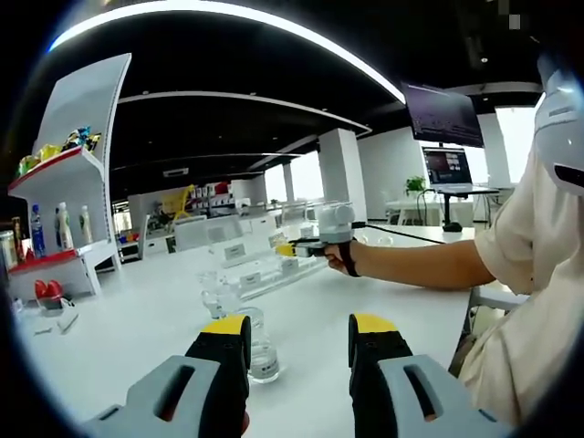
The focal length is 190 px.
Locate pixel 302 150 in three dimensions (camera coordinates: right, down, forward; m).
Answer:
(0.119, -2.105, 5.337)

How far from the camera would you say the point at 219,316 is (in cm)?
30.1

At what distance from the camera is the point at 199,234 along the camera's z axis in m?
1.127

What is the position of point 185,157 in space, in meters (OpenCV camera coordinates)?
(-3.005, -1.740, 4.311)

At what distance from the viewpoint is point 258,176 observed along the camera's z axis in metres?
5.628

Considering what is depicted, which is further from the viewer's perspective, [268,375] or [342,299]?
[342,299]

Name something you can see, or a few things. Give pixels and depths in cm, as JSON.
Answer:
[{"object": "rack", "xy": [260, 270], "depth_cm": 43.2}]

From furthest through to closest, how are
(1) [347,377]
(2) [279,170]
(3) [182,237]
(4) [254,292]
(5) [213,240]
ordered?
(2) [279,170] → (5) [213,240] → (3) [182,237] → (4) [254,292] → (1) [347,377]

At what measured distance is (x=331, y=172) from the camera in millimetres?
4705

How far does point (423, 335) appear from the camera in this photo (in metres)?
0.191

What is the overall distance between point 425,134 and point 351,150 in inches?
161.16

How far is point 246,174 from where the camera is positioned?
18.437 ft

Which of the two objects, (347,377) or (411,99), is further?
(411,99)

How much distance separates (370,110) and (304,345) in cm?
469.0

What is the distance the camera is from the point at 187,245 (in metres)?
1.063

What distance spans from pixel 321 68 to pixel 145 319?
3.273 metres

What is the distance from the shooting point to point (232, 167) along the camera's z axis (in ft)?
18.349

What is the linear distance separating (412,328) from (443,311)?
7.0 cm
